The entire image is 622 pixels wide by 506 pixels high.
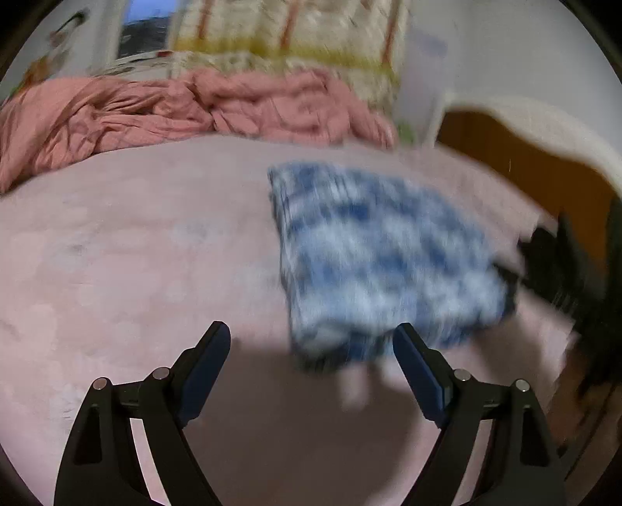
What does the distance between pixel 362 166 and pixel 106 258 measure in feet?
1.831

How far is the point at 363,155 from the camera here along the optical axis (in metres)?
0.670

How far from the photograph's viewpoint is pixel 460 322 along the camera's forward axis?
134 millimetres

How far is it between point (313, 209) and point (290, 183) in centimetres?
5.5

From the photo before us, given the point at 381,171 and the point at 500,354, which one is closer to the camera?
the point at 500,354

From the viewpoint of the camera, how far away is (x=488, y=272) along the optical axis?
0.515 feet

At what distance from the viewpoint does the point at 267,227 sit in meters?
0.260

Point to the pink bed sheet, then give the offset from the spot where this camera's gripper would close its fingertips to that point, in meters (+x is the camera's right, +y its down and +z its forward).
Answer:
(136, 253), offset (-0.165, -0.040, 0.054)

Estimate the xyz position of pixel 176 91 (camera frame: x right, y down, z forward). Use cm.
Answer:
(-37.3, -46.9, 46.6)

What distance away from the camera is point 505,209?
49.0 centimetres

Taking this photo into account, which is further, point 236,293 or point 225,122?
point 225,122

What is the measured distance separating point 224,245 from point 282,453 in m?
0.184

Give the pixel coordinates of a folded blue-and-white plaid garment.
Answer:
(381, 253)

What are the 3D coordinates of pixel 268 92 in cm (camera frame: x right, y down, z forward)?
(-12.6, -51.6, 60.0)

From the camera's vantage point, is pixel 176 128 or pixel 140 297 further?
pixel 176 128

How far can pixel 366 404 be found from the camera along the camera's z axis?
12.5cm

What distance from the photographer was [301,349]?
124mm

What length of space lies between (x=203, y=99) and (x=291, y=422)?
772 mm

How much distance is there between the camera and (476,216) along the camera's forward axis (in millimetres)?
482
